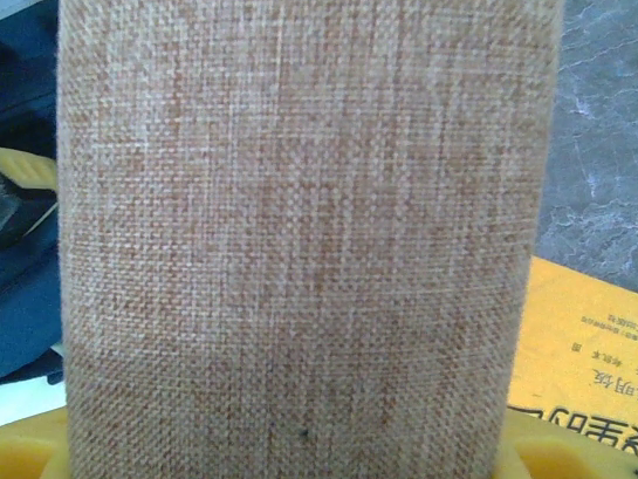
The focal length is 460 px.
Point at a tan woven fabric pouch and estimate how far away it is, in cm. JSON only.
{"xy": [300, 225], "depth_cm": 5.4}
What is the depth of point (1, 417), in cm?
23.1
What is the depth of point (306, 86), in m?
0.052
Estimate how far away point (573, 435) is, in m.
0.073
